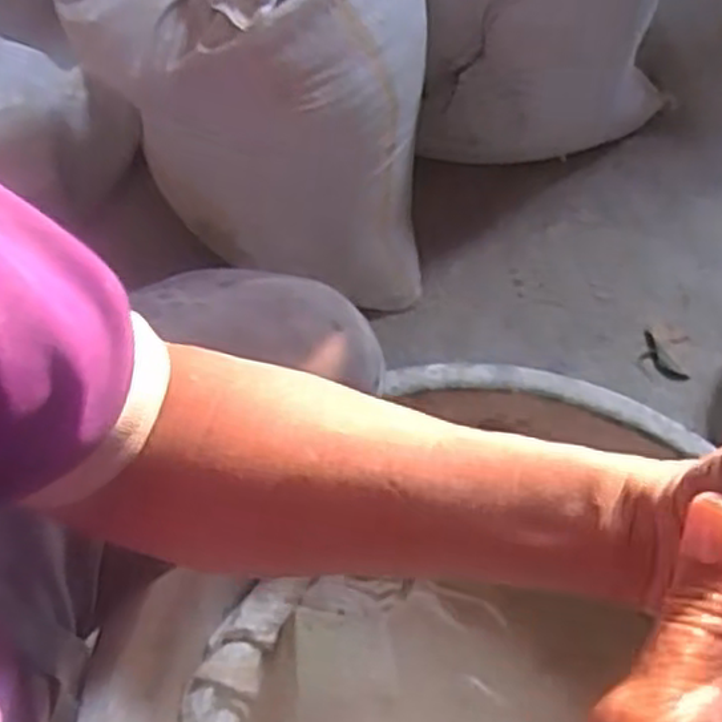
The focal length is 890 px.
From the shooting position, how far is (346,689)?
705 millimetres

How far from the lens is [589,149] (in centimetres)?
104.1

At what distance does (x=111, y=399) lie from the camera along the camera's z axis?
13.53 inches

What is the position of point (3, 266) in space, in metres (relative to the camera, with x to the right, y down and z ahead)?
(-0.121, -0.032, 0.300)

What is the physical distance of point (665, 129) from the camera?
3.528 ft

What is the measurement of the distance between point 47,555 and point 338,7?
17.95 inches

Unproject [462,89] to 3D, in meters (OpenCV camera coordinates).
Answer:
(0.103, -0.276, 0.909)

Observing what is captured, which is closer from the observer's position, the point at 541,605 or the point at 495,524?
the point at 495,524

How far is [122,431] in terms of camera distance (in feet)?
1.16

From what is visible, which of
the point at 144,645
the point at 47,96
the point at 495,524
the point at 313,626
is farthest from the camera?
the point at 47,96

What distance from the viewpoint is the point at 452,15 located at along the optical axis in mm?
835

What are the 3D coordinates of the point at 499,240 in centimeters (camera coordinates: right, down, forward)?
(15.4, -13.5, 99.2)

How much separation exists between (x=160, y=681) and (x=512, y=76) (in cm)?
63.6

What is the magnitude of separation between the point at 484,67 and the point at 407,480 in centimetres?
63.2

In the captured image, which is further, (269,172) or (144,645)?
(269,172)

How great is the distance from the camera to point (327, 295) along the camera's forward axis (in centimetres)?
55.9

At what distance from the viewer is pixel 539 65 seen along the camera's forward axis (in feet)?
2.82

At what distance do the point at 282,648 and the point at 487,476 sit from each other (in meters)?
0.42

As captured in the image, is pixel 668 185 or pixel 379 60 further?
pixel 668 185

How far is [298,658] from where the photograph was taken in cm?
70.8

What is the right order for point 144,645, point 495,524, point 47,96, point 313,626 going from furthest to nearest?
point 47,96 → point 313,626 → point 144,645 → point 495,524

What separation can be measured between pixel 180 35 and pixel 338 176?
0.18 m

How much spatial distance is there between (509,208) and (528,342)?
16.5cm
